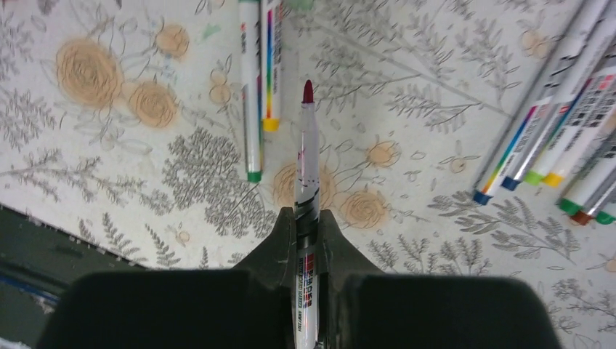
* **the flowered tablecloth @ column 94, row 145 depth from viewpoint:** 0.20 meters
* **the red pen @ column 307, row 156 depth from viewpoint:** 0.13 meters
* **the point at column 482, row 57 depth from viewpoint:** 0.17 meters
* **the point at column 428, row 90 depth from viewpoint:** 0.18 meters
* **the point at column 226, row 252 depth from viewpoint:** 0.22 meters
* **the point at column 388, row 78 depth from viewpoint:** 0.18 meters
